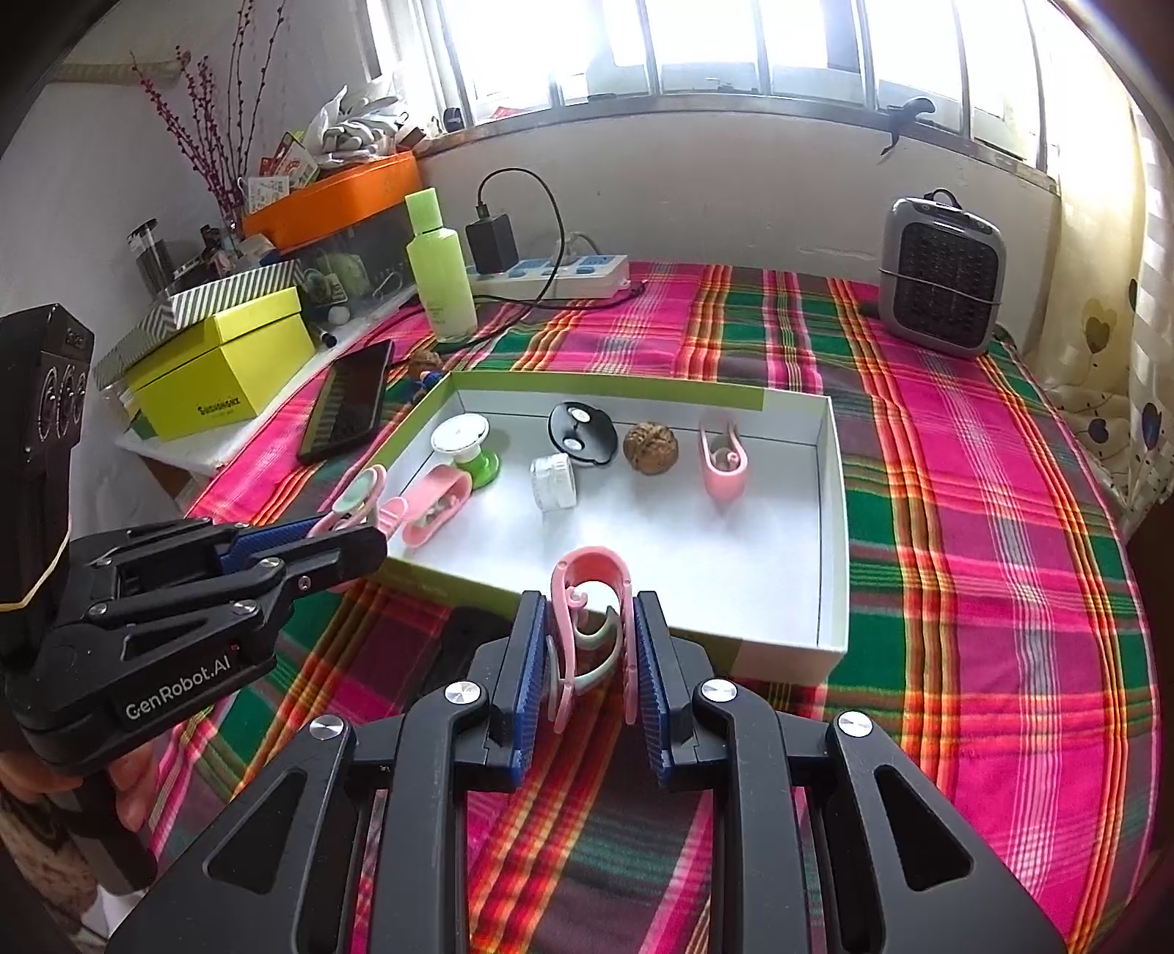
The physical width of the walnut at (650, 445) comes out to 2.9 centimeters.
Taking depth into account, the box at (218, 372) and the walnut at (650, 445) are 46.3 centimeters apart.
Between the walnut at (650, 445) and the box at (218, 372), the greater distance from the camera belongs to the box.
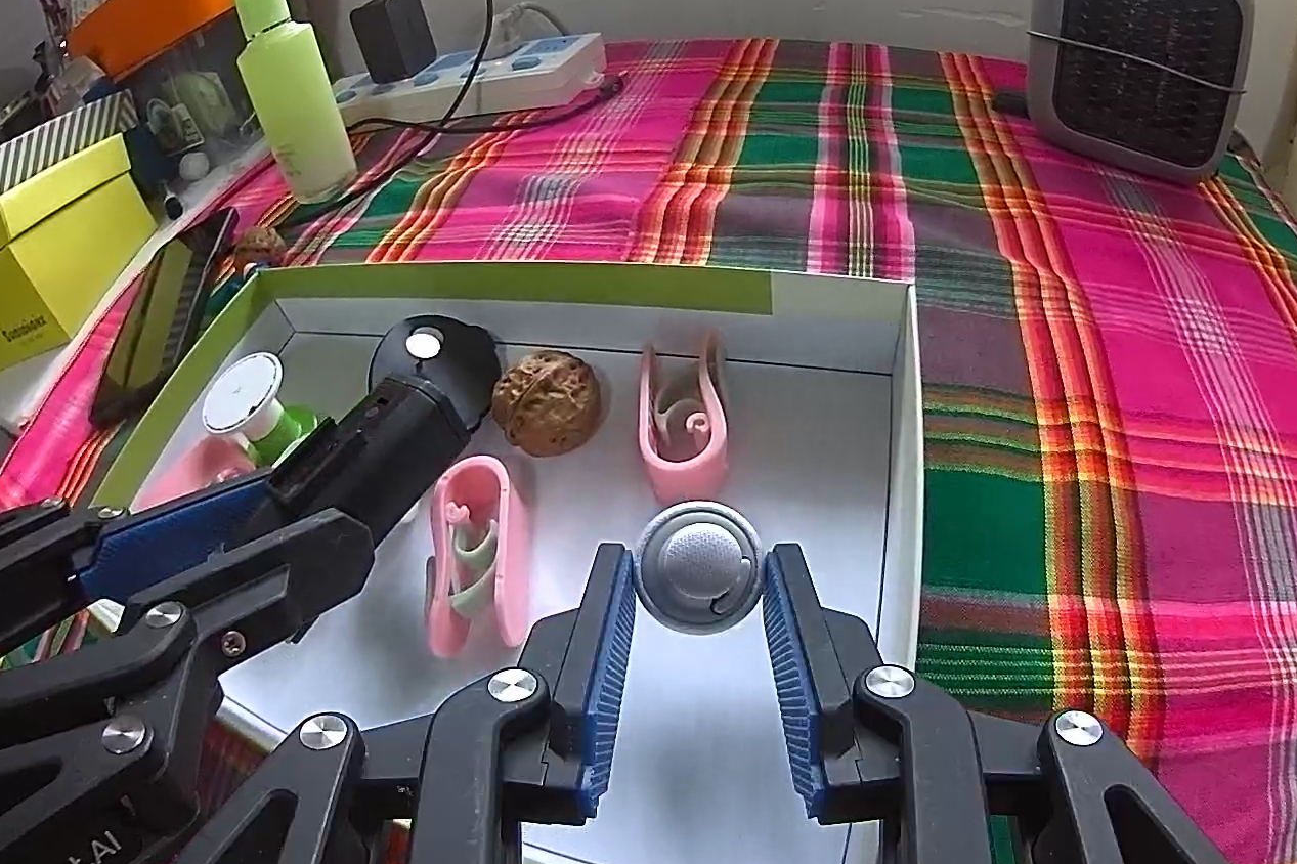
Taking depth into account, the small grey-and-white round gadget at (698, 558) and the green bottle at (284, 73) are 34.3 centimeters apart.
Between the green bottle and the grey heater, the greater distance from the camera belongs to the green bottle.
